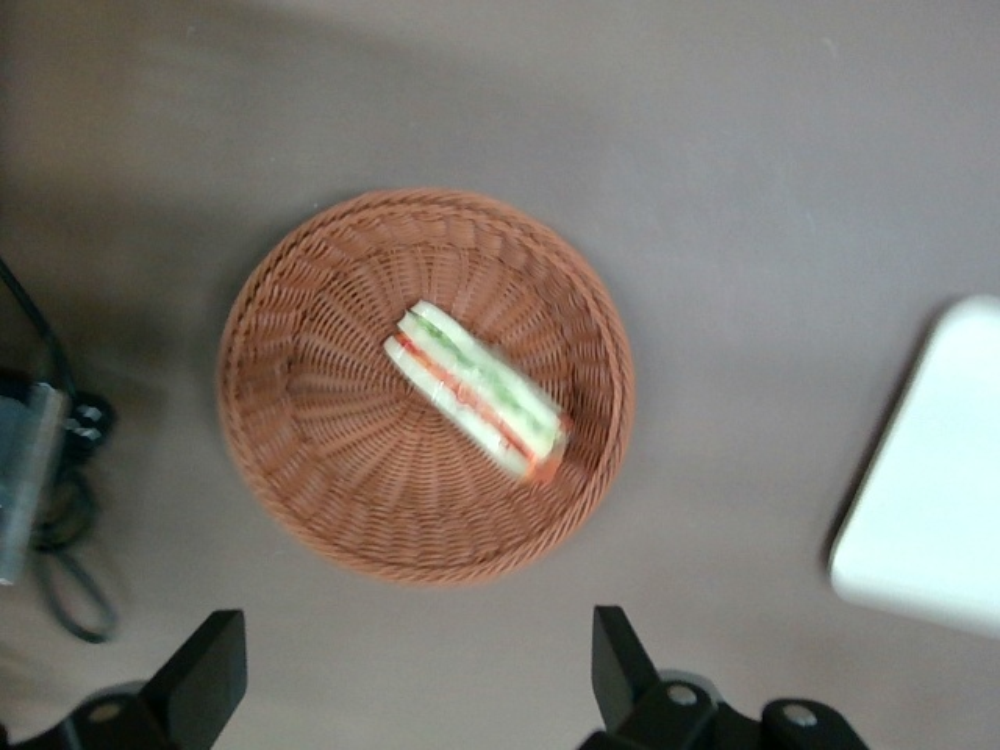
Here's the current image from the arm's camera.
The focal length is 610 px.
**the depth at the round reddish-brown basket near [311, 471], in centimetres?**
Somewhere near 47.6 centimetres.

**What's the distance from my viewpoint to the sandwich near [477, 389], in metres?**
I'd say 0.395 metres.

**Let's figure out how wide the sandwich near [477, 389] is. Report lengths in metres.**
Maybe 0.052 metres.

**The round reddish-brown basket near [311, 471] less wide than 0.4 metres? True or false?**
true

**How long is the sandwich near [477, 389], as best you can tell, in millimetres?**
Around 150 millimetres, longest side.

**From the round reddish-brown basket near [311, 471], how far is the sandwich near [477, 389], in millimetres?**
169 millimetres

